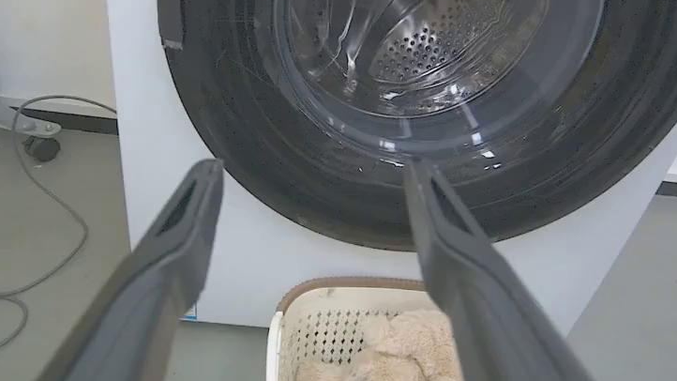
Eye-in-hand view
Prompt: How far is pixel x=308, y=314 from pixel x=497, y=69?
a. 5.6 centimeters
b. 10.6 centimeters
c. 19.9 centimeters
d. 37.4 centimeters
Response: d

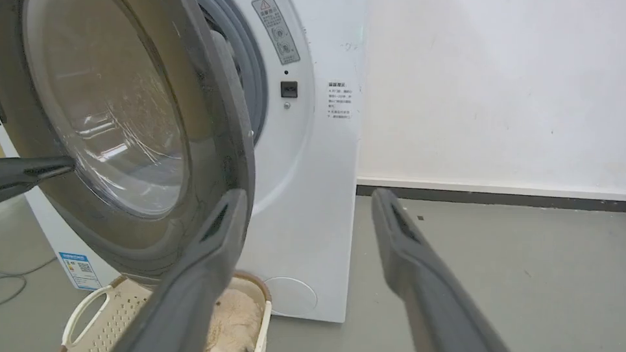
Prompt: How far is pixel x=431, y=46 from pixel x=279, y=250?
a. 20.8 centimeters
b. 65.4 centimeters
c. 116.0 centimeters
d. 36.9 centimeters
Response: b

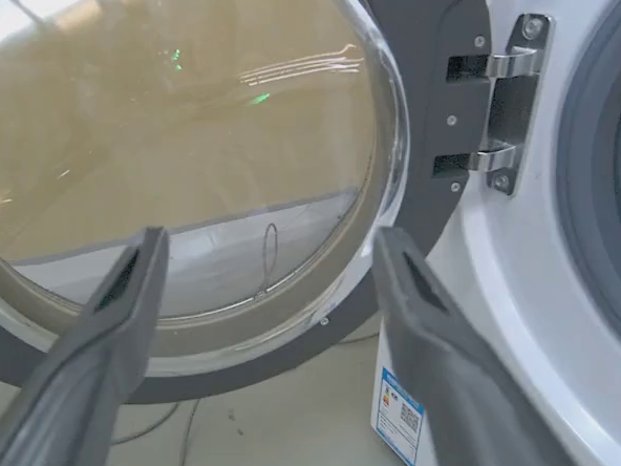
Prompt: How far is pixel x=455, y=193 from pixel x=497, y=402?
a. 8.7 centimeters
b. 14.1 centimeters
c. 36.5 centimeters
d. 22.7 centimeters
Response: c

